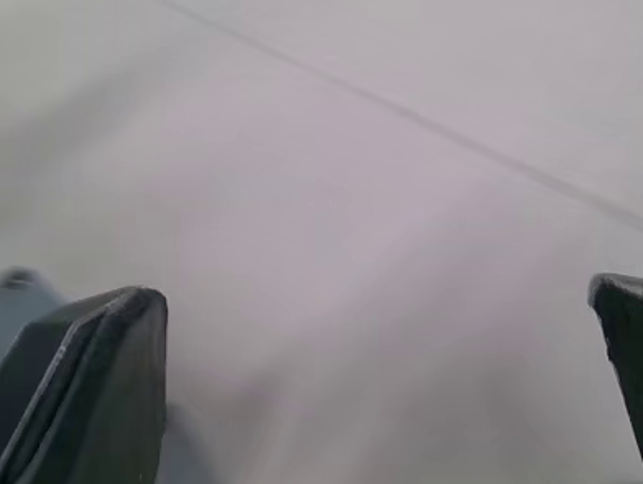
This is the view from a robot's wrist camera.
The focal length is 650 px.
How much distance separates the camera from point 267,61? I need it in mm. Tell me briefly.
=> Point 267,61 has a depth from the camera of 340 mm.
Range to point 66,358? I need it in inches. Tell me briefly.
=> Measured from the camera, point 66,358 is 2.7 in away.
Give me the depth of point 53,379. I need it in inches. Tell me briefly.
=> Point 53,379 lies at roughly 2.5 in from the camera.
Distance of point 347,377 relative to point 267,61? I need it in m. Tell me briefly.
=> The segment joining point 267,61 and point 347,377 has a length of 0.207 m.
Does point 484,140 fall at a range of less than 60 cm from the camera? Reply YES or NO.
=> YES.
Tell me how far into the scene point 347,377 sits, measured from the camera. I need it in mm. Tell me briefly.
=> From the viewpoint of this photo, point 347,377 is 184 mm away.
